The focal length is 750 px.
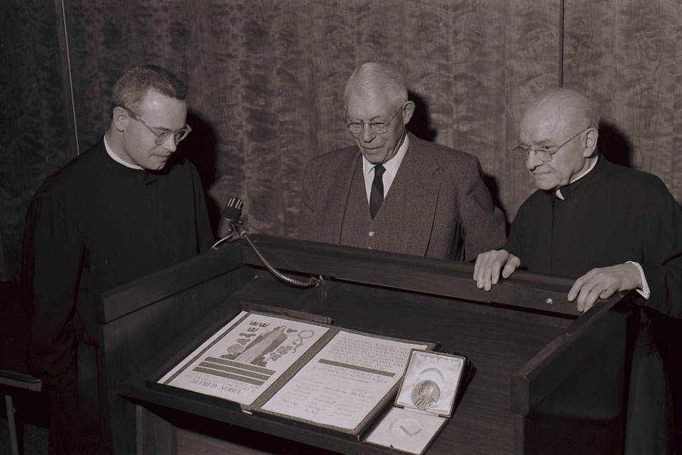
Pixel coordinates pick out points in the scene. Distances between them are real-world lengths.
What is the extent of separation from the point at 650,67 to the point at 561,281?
187 cm

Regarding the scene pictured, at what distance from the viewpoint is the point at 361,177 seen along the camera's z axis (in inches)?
134

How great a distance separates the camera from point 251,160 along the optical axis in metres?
4.77

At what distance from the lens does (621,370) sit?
2.12 m

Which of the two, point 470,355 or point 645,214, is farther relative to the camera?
point 645,214

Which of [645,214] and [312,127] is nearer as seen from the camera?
[645,214]

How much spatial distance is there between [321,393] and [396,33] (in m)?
2.59

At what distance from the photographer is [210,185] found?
4.92 m

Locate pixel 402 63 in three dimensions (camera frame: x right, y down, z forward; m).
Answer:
(0.34, -0.89, 4.11)

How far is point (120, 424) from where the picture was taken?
2.29 meters

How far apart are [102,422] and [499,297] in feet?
4.11

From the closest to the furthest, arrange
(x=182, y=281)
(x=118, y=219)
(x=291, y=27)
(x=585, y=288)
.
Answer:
1. (x=585, y=288)
2. (x=182, y=281)
3. (x=118, y=219)
4. (x=291, y=27)

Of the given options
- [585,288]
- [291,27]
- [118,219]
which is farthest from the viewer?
[291,27]

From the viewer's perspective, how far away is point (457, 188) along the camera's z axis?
132 inches

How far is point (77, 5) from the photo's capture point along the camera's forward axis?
4.97 meters

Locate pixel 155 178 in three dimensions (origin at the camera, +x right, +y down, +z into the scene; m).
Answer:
(-0.82, -0.22, 3.33)

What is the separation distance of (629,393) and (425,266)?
93 cm

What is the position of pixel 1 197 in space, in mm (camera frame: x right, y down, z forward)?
(-2507, -217, 5547)

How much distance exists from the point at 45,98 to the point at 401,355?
400 cm

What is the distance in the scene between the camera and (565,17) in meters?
3.69

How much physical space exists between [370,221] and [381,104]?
510 mm

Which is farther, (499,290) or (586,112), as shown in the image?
(586,112)

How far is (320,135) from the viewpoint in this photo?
4.49 m
